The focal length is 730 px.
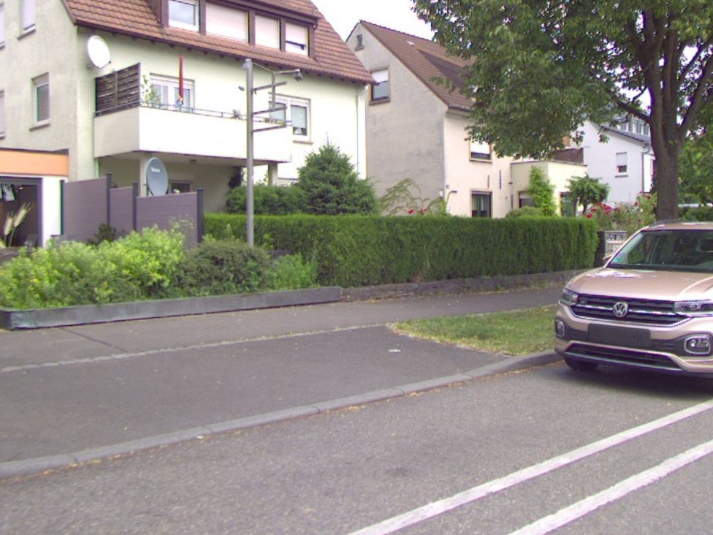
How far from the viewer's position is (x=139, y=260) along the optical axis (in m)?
10.4

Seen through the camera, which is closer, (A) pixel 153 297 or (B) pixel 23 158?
(A) pixel 153 297

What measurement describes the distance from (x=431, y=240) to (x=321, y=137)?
1259 centimetres

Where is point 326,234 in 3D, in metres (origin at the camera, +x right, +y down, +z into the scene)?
(-0.53, -0.55, 12.61)

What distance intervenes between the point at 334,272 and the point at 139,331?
4522 mm

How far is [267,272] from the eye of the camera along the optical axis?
11.6 m

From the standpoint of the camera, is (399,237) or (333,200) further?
(333,200)

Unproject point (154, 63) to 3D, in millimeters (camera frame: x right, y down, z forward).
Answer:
(-5930, -5751, 20731)

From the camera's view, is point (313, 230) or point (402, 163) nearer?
point (313, 230)

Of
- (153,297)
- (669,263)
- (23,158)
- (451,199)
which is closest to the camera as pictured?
(669,263)

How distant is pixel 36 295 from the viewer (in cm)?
947

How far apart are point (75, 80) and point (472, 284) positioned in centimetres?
1201

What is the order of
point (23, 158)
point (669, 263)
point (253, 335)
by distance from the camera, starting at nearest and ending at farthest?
point (669, 263) → point (253, 335) → point (23, 158)

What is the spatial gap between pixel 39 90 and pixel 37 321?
1478cm

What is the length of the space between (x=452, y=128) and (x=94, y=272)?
81.3ft

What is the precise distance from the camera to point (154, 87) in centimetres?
2091

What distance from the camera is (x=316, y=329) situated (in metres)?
9.17

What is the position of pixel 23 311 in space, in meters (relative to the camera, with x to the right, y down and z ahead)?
(-4.12, 0.52, 8.85)

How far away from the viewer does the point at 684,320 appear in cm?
654

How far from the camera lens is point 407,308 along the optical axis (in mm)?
11515

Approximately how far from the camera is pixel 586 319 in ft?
23.2

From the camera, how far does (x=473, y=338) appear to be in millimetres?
8925

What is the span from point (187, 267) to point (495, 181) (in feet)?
86.7
